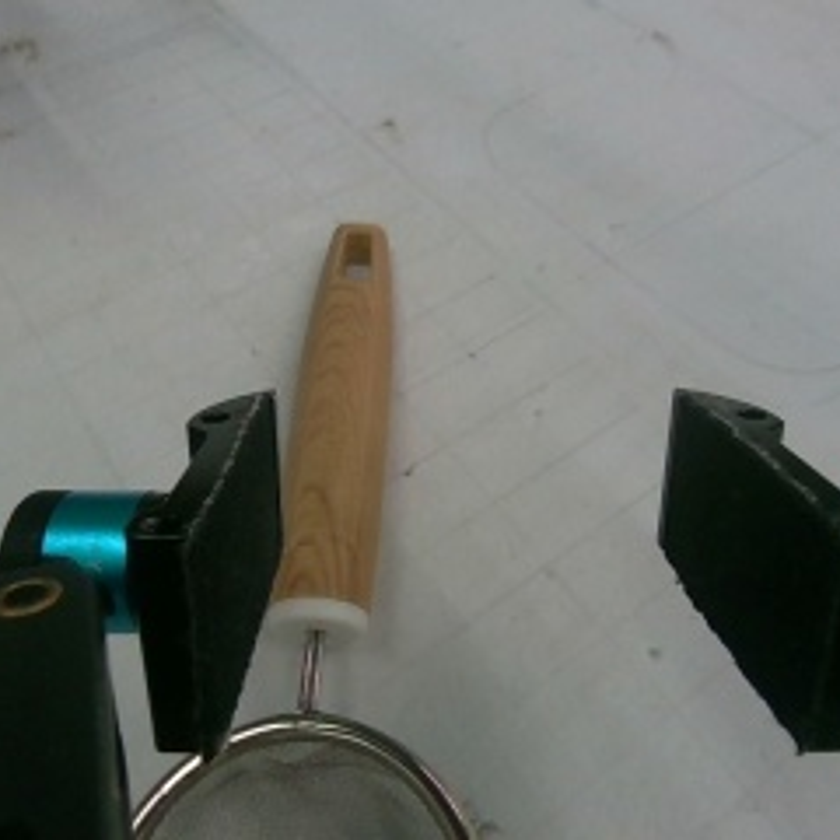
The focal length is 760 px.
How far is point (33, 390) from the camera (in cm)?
20.3
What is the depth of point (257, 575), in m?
0.09
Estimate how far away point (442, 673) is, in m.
0.16
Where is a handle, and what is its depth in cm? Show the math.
Position in the image: (341, 414)
Edge pixels: (296, 423), (386, 434)
Span in pixels = √((386 - 296)² + (434 - 423)²) = 91 px
Actual span ≈ 2.2 cm
Distance = focal length × actual span / span in pixels = 760 × 2.2 / 91 = 18.4 cm
